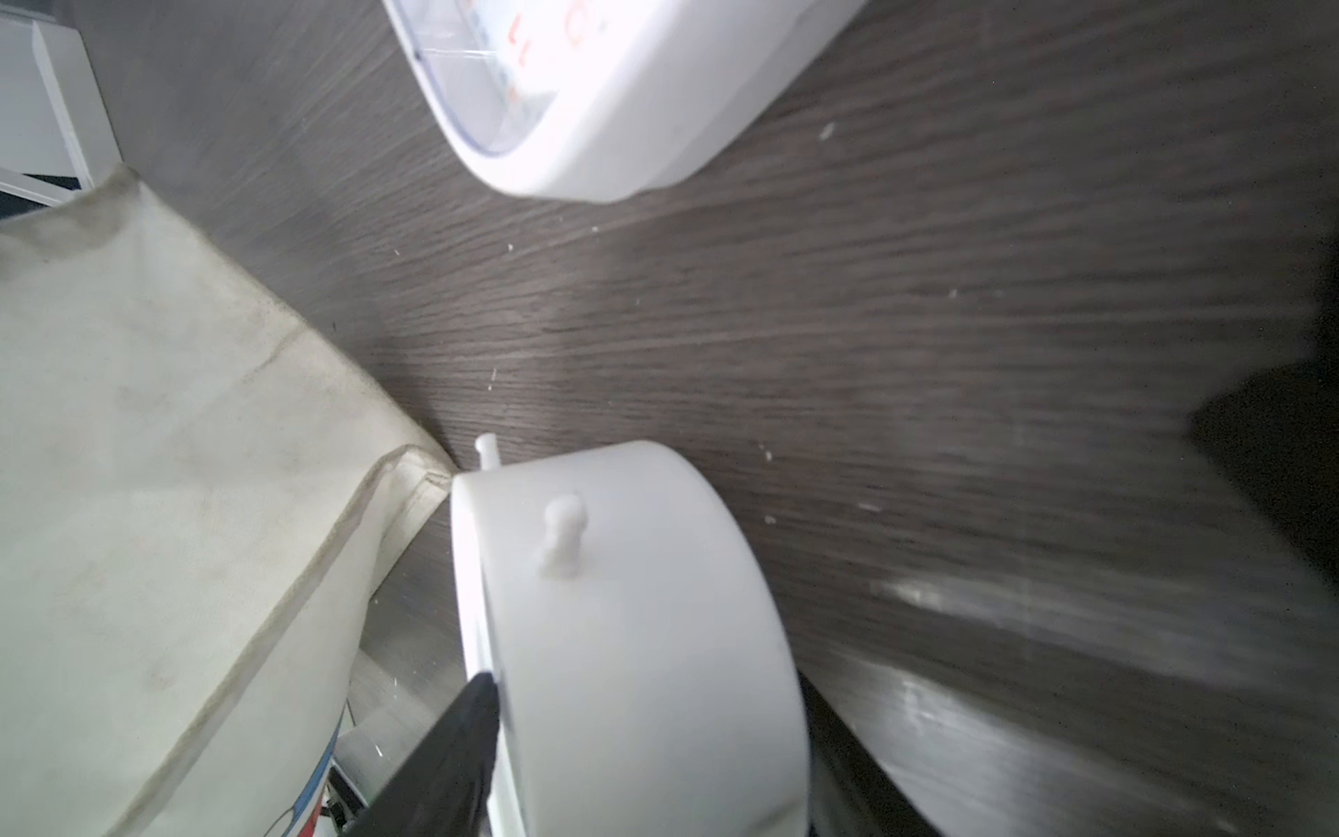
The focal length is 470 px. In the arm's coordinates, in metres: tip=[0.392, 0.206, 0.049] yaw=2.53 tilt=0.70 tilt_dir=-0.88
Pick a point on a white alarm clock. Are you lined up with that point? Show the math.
White alarm clock: pixel (588, 100)
Spot straight below the gripper: (733, 606)
Offset right in the picture ≈ 0.001 m
Offset up in the picture ≈ 0.094 m
Picture right, in the arm's axes = (cos(yaw), sin(yaw)) = (cos(2.53), sin(2.53)) = (-0.819, 0.574)
Picture up, in the arm's axes = (-sin(yaw), cos(yaw)) = (-0.574, -0.819)
Move = offset right * picture right + offset up * picture up = 0.001 * (-0.819, 0.574) + 0.094 * (-0.574, -0.819) = (-0.055, -0.076) m
New position = tip + move = (0.392, 0.206) + (-0.055, -0.076) = (0.337, 0.130) m
Distance to move = sqrt((-0.055)^2 + (-0.076)^2) = 0.094 m
Lined up (within 0.02 m)? 0.094 >= 0.02, so no
